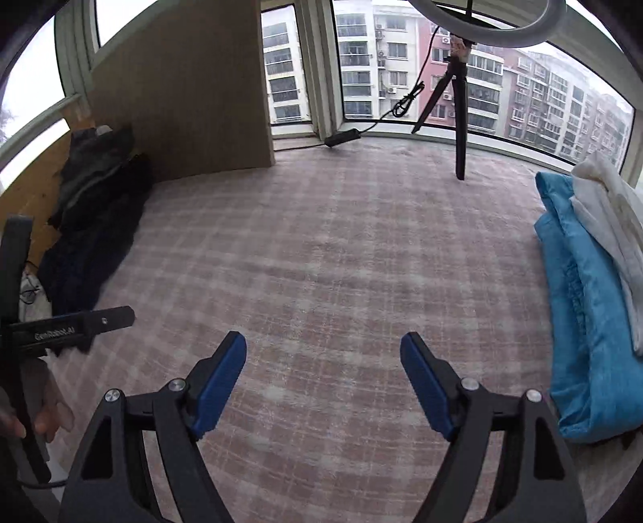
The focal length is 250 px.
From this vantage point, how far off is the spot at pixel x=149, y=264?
25.6 cm
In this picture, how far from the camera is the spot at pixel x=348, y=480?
11.0 cm
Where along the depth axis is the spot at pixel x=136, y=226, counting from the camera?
31.9 cm
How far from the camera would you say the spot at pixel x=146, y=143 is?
36.9 cm
